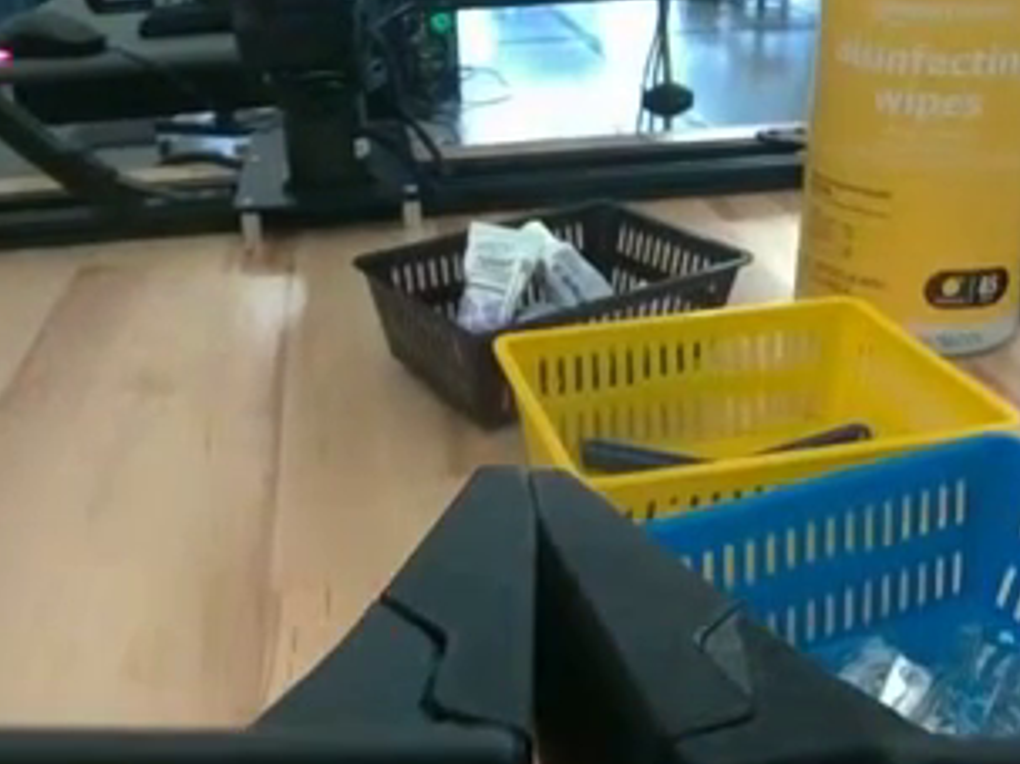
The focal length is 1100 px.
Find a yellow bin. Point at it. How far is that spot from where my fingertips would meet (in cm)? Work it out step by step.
Where the fingertips would meet: at (542, 511), depth: about 10.9 cm
Yellow bin: at (708, 385), depth: about 44.2 cm
Forward = object depth - fingertip depth = 44.2 - 10.9 = 33.3 cm
Right of the fingertips: about 10.0 cm
Down from the fingertips: about 0.6 cm
Total distance = sqrt(forward^2 + right^2 + down^2) = sqrt(33.3^2 + 10.0^2 + 0.6^2) = 34.8 cm
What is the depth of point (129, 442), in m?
0.48
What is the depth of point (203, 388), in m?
0.53
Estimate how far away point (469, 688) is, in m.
0.06
